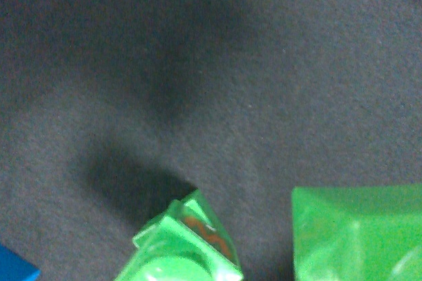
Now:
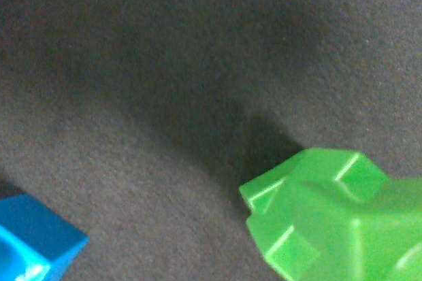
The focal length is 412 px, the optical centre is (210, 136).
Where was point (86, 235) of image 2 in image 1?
[38, 268]
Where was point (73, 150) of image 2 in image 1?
[24, 202]
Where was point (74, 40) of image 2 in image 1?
[20, 114]
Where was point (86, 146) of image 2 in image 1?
[34, 198]
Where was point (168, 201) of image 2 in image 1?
[101, 239]
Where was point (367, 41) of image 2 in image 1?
[251, 105]
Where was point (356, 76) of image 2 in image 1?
[244, 133]
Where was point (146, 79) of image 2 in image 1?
[79, 142]
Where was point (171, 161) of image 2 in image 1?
[102, 207]
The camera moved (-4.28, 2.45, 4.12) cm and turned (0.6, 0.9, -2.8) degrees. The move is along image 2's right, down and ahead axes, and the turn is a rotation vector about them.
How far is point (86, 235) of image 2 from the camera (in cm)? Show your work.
Match in image 1: (38, 268)
Lens distortion: small
Without the rotation = (38, 268) rotated by (-0.6, -0.9, 2.8) degrees = (23, 265)
Shift in x = 23 − 86 = -63 px
Pixels from centre = 23 − 210 = -187 px
Depth = (focal length × move right − pixels from centre × move ahead) / shift = (412 × (-4.28) − (-187) × 4.12) / (-63) = (-1763.36 − (-770.44)) / (-63) = -992.92 / (-63) = 15.8 cm
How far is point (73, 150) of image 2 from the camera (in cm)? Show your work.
Match in image 1: (24, 202)
Lens distortion: small
Without the rotation = (24, 202) rotated by (-0.6, -0.9, 2.8) degrees = (13, 198)
Shift in x = 13 − 73 = -60 px
Pixels from centre = 13 − 210 = -197 px
Depth = (focal length × move right − pixels from centre × move ahead) / shift = (412 × (-4.28) − (-197) × 4.12) / (-60) = (-1763.36 − (-811.64)) / (-60) = -951.72 / (-60) = 15.9 cm
